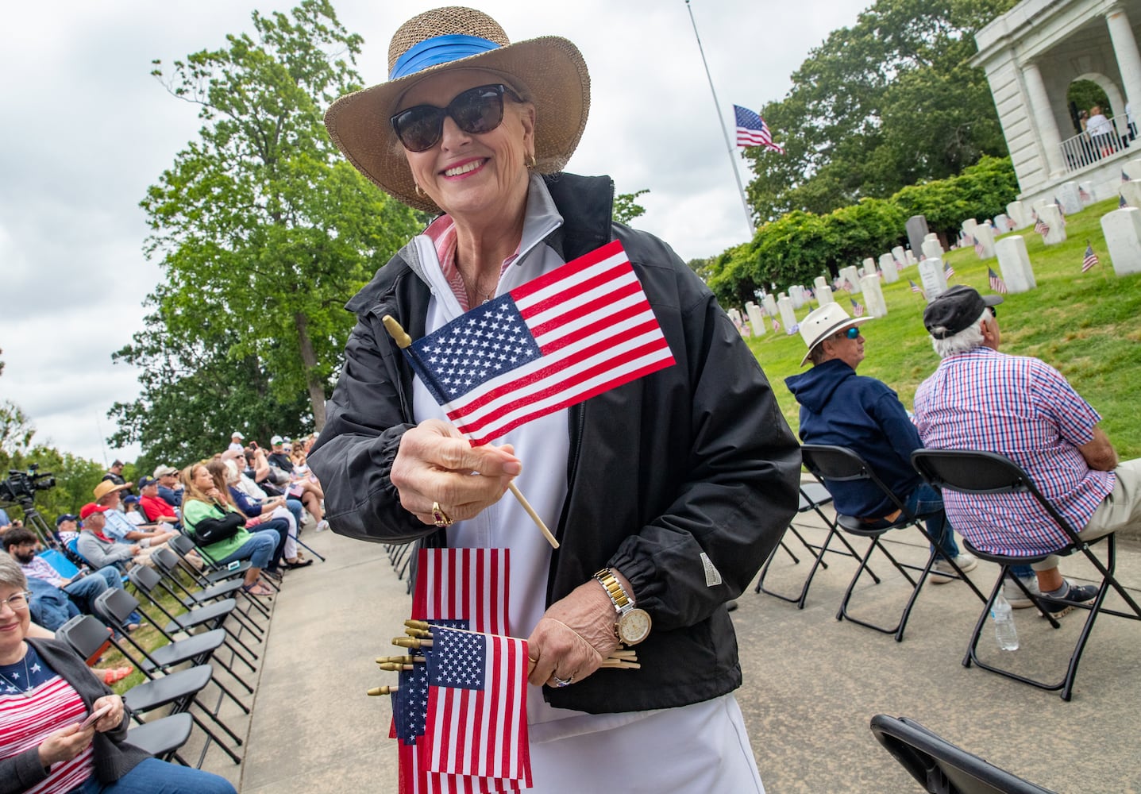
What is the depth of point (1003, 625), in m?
3.562
